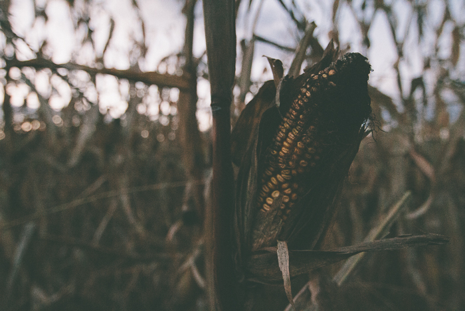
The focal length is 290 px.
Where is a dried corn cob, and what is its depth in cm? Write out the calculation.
Pixel: (309, 141)
Endpoints: (252, 248), (358, 54)
Span in pixels = √((358 - 252)² + (248 - 54)²) = 221 px
Real span ≈ 18.7 cm
Distance from the camera = focal length × real span / span in pixels = 290 × 18.7 / 221 = 24.5 cm
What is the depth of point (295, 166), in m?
0.253
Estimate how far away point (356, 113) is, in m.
0.237
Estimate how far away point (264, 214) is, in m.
0.275
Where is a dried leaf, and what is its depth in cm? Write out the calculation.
Pixel: (324, 258)
Endpoints: (248, 270), (444, 236)
Span in pixels = √((444 - 248)² + (270 - 236)²) = 199 px
Real span ≈ 18.1 cm
Distance from the camera = focal length × real span / span in pixels = 290 × 18.1 / 199 = 26.4 cm
